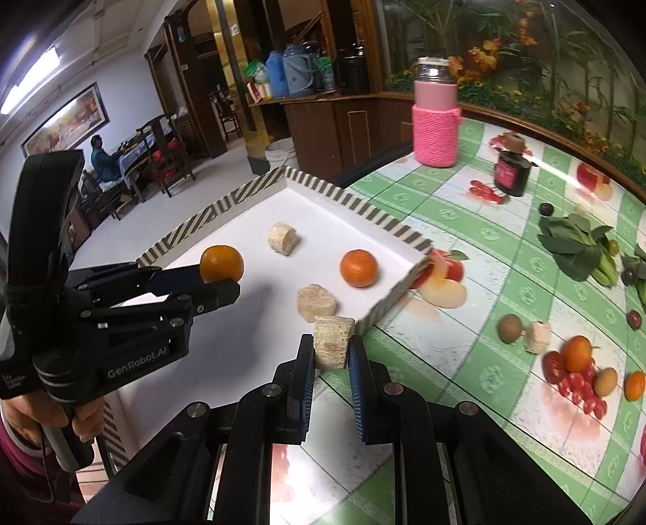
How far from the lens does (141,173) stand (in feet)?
8.337

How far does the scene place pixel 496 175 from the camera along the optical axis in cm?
29.7

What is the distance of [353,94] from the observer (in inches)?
41.93

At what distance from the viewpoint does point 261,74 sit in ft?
4.057

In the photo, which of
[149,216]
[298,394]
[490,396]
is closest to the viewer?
[298,394]

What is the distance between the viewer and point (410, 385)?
0.160m

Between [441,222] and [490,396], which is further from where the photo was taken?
[441,222]

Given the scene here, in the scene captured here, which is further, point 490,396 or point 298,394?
point 490,396

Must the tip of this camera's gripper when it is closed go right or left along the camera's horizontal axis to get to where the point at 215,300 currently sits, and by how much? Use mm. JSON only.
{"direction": "left", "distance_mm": 76}

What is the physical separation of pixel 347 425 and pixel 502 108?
4.161 feet

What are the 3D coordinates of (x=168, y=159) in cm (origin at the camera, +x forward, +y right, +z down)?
(218.2, -187.4, -137.4)

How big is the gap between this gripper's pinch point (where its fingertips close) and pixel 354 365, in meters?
0.036

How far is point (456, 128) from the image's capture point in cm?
29.9

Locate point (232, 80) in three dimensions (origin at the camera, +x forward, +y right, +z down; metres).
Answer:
(1.473, -0.819, -1.665)

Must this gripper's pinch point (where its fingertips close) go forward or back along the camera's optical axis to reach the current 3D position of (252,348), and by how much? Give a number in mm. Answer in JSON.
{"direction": "forward", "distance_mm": 60}

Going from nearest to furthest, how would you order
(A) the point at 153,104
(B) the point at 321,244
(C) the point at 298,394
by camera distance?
1. (C) the point at 298,394
2. (B) the point at 321,244
3. (A) the point at 153,104

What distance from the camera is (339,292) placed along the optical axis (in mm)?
214

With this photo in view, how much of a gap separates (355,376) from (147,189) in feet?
13.640

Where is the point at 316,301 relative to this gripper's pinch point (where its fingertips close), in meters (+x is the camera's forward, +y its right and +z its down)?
(0.063, -0.012, -0.018)

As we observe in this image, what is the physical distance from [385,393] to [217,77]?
16.912 ft

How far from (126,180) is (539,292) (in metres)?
3.899

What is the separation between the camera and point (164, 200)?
241.5 centimetres

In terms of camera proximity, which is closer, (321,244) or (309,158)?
(321,244)

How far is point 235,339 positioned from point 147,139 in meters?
3.418

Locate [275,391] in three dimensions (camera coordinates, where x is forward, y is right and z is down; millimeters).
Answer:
(75, -18, 37)

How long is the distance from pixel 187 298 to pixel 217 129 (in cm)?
390.6

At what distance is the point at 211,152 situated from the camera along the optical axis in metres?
3.027
